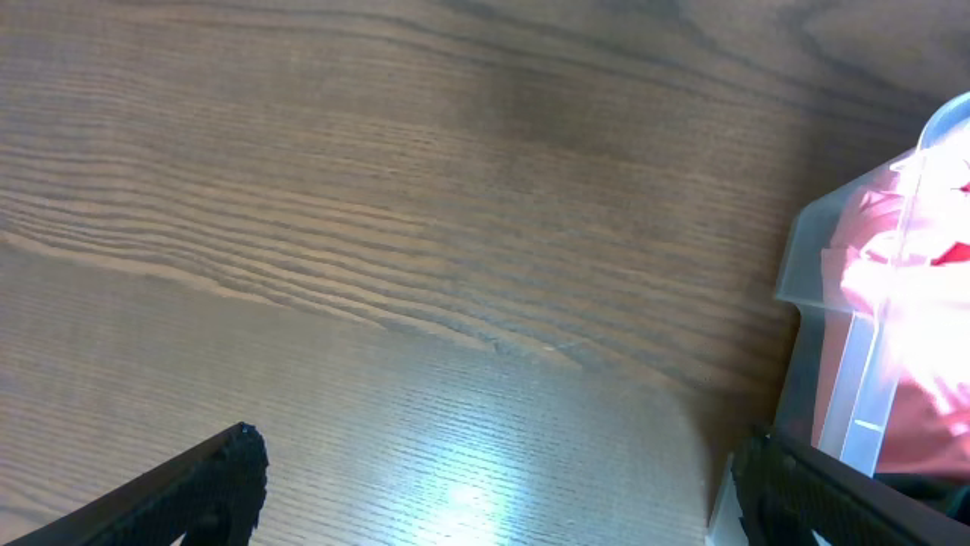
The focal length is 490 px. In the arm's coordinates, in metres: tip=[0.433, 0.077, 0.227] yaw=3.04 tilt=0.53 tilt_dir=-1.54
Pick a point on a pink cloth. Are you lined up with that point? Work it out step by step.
Pink cloth: at (925, 320)
Going straight down, the gripper lands at: (513, 347)
Error right in the picture ≈ 0.186 m
Error up in the picture ≈ 0.023 m
Picture right, in the arm's axes = (cos(yaw), sin(yaw)) = (cos(3.04), sin(3.04)) = (-0.995, 0.101)
Picture up, in the arm's axes = (-sin(yaw), cos(yaw)) = (-0.101, -0.995)
Move = error right * picture right + error up * picture up = 0.186 * (-0.995, 0.101) + 0.023 * (-0.101, -0.995) = (-0.187, -0.004) m
Target = tip + move = (0.433, 0.077) + (-0.187, -0.004) = (0.246, 0.073) m
Distance to move = sqrt((-0.187)^2 + (-0.004)^2) = 0.187 m
Lined up (within 0.02 m)? 0.187 >= 0.02, so no
